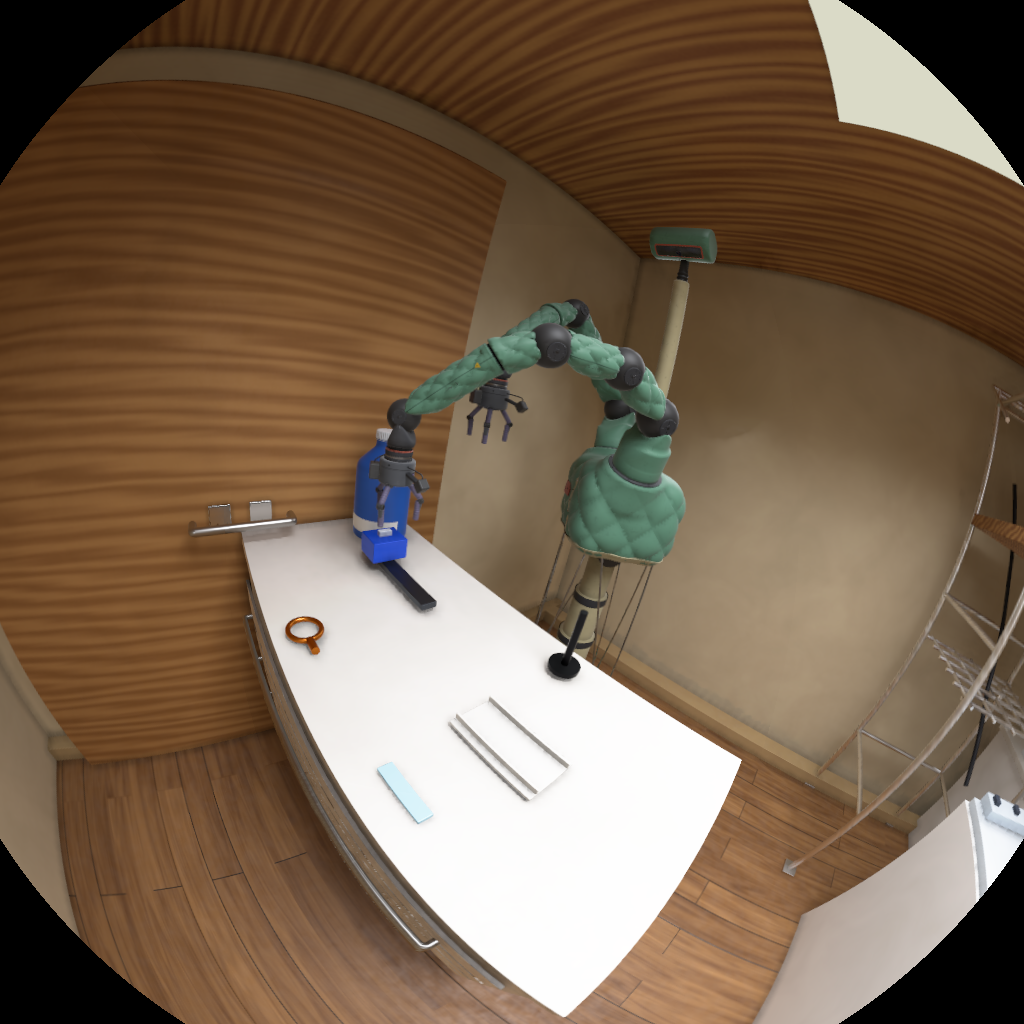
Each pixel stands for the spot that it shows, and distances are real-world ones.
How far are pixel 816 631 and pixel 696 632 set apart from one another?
72.4 cm

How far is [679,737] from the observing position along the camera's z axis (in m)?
0.541

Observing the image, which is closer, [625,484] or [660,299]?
[625,484]

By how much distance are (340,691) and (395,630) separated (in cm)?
19.9

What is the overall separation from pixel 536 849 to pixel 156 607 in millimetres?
1179

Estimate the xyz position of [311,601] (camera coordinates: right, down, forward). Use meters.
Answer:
(-0.439, 0.196, 0.703)

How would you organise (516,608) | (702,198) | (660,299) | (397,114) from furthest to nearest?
(516,608)
(660,299)
(702,198)
(397,114)

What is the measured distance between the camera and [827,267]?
991 millimetres

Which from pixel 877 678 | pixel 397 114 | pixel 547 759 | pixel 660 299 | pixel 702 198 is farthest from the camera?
pixel 660 299

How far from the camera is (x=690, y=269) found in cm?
164.1

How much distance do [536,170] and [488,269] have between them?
601 millimetres

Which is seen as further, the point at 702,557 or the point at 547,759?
the point at 702,557

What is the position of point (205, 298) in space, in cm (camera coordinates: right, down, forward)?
(-75.9, -52.9, 56.8)

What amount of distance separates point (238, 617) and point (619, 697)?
1150 mm

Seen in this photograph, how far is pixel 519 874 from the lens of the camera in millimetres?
289

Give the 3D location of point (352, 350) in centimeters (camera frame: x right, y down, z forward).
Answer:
(-46.4, -47.0, 92.6)

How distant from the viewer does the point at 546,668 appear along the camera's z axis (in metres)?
0.687

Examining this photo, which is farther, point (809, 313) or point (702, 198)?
point (809, 313)

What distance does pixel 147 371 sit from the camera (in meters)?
0.529

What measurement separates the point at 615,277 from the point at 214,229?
1.951 metres

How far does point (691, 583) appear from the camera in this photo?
1901 mm

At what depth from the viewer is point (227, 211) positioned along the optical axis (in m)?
0.488

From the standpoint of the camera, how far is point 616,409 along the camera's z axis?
3.895 feet
